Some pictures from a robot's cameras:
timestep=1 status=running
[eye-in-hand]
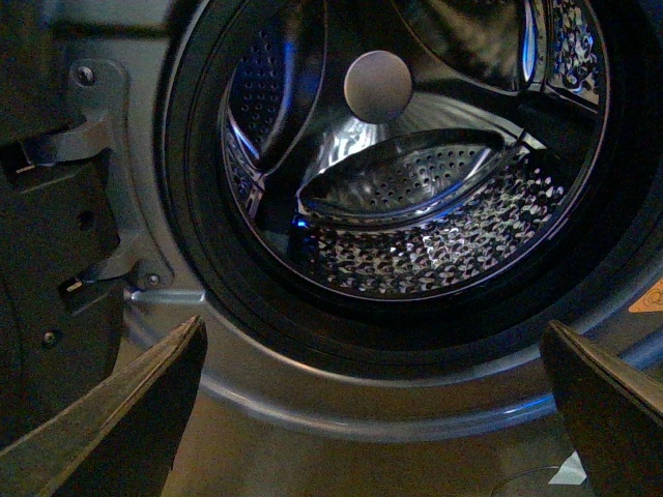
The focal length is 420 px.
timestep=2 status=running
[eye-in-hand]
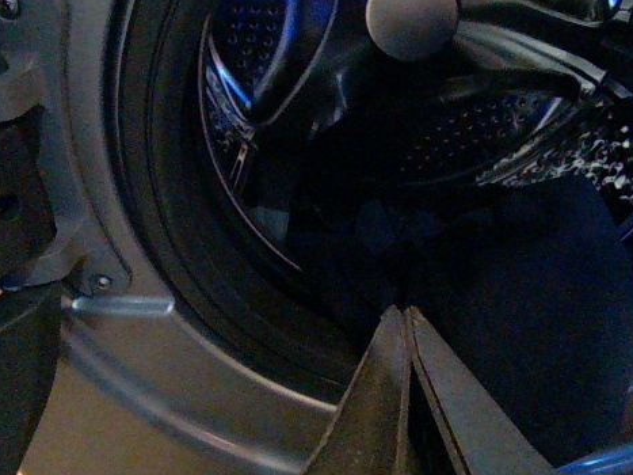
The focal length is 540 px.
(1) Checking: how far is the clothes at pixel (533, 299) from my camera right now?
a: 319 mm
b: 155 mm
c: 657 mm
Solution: a
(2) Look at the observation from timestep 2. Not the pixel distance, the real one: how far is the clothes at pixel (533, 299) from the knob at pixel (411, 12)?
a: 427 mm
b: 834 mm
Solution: a
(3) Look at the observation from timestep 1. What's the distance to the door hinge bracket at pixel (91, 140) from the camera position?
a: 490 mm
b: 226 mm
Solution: b
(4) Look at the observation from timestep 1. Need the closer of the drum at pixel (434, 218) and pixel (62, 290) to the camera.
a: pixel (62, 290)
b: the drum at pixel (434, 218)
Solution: a
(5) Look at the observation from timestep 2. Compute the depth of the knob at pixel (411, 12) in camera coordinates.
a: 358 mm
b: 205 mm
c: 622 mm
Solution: c
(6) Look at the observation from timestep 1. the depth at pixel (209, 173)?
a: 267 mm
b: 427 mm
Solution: a
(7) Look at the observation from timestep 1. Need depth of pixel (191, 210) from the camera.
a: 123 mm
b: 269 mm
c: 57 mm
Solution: b
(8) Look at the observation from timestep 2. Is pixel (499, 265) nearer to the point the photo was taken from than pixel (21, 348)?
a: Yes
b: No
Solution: b
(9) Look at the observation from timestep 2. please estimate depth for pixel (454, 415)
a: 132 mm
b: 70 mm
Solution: b
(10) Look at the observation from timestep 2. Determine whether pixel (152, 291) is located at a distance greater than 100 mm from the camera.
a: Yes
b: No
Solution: a
